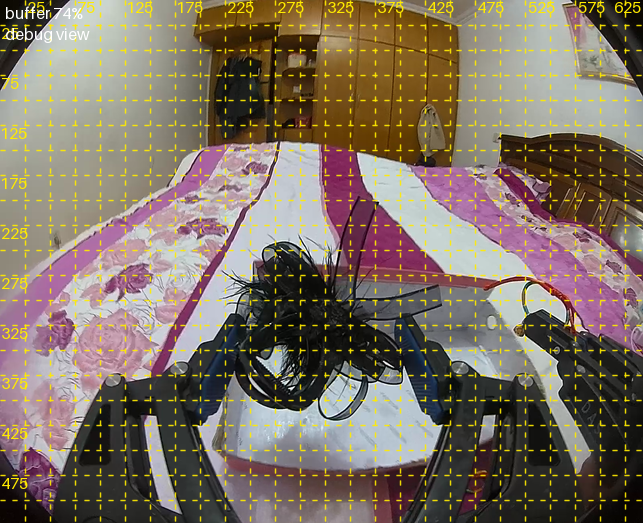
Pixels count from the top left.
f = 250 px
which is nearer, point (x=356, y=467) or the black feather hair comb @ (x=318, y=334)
black feather hair comb @ (x=318, y=334)
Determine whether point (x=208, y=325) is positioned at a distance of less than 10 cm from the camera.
no
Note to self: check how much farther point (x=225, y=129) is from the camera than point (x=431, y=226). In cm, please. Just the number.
189.3
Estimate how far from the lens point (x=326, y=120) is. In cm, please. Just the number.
220.9
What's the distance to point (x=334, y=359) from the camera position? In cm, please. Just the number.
8.5
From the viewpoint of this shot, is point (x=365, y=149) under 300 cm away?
yes
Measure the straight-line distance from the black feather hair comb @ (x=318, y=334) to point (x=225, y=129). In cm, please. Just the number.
306.3
